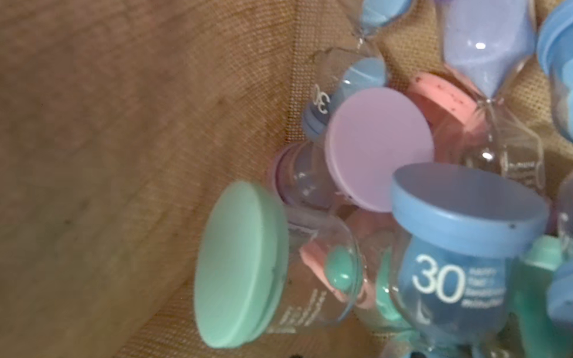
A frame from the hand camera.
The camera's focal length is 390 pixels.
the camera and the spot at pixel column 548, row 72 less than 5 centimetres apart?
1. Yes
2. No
2
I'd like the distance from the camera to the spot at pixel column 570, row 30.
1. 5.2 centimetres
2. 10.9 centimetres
2
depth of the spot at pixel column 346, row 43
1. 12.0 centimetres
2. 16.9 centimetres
2
